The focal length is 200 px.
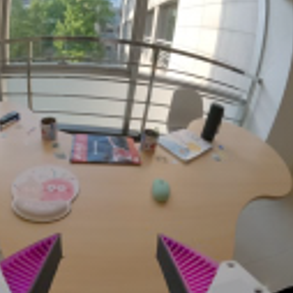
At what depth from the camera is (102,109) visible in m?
2.207

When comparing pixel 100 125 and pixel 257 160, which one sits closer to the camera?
pixel 257 160

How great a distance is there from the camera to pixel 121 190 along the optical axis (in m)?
0.657

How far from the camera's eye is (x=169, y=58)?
2.007m

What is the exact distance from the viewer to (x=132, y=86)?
6.911 feet

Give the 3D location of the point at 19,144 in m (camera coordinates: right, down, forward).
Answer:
(-0.536, -0.019, 0.742)

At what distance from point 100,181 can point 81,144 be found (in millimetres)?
233

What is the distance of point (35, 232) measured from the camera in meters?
0.442

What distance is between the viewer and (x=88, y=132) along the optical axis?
2208 millimetres

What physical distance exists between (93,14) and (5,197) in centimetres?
189.0

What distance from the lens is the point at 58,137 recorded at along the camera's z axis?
0.844 metres

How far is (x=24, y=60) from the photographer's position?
1.755 m

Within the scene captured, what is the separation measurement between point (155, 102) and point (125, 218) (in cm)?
179.0

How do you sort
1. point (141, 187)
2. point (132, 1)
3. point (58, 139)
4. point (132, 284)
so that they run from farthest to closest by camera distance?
point (132, 1), point (58, 139), point (141, 187), point (132, 284)

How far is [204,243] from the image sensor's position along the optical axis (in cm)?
54.0

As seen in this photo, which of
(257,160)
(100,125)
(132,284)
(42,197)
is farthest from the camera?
(100,125)

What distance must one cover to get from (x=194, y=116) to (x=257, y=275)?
163.8cm

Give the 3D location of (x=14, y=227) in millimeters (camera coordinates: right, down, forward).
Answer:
(-351, 219, 431)

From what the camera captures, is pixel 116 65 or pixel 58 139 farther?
pixel 116 65

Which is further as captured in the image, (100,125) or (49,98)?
(100,125)

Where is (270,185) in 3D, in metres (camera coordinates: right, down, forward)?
(0.668, 0.182, 0.892)

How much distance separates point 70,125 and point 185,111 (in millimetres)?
1298

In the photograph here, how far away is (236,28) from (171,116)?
77.42 inches
